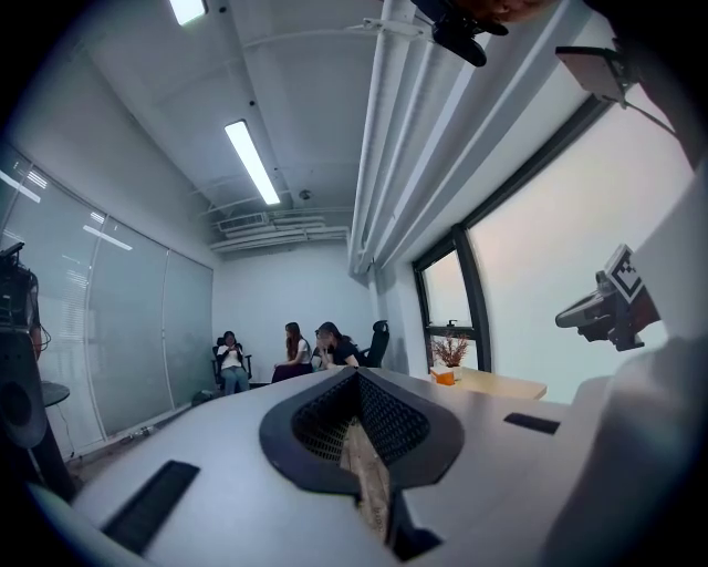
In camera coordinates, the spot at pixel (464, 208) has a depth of 100.8 cm.
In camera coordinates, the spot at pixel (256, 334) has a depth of 280.1 cm.
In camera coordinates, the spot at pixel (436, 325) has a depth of 186.4 cm.
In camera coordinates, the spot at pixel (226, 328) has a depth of 271.4 cm.
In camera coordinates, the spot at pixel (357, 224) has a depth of 149.1 cm.
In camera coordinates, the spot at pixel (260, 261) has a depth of 310.8 cm.
